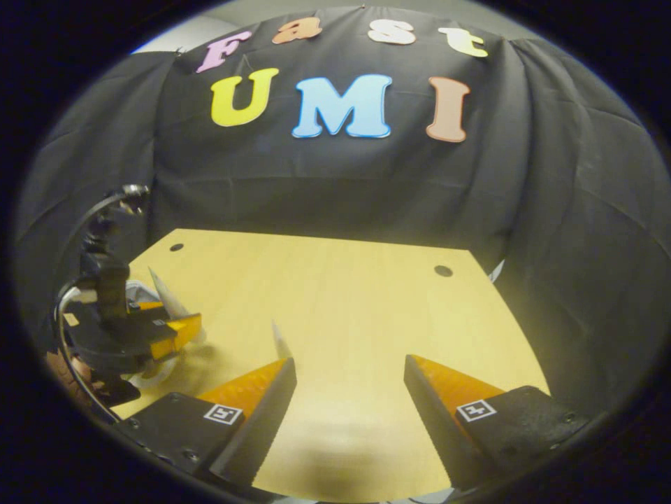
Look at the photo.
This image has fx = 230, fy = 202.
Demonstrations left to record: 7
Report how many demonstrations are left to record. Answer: There are 7 demonstrations left to record.
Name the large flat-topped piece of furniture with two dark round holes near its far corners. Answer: A wooden table
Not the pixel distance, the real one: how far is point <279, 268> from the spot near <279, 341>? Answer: 244mm.
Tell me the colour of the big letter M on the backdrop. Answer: The letter M is light blue.
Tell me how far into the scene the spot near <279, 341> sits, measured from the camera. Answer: 348mm.
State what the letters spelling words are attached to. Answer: A black curtain
